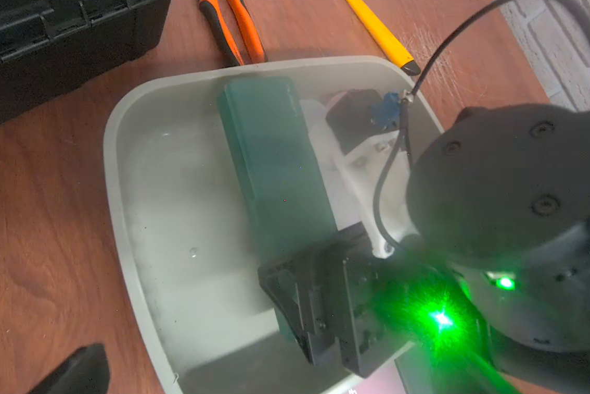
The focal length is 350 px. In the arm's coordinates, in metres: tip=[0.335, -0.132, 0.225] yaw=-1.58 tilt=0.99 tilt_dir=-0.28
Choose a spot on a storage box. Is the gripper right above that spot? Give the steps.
Storage box: at (115, 137)
Where the gripper would land: (171, 348)
Gap right in the picture ~ -0.064 m
Gap up in the picture ~ 0.127 m
Picture right, in the arm's axes = (cos(yaw), sin(yaw)) = (cos(-1.58), sin(-1.58)) = (-0.009, -1.000)
Picture up, in the arm's axes = (-sin(yaw), cos(yaw)) = (1.000, -0.009)
Move = gap right * picture right + gap up * picture up = -0.064 * (-0.009, -1.000) + 0.127 * (1.000, -0.009) = (0.128, 0.063) m
New position = tip + move = (0.335, -0.132) + (0.128, 0.063) = (0.463, -0.069) m
Length of the move = sqrt(0.128**2 + 0.063**2) = 0.143 m
Lined up (within 0.02 m)? 0.143 >= 0.02, so no
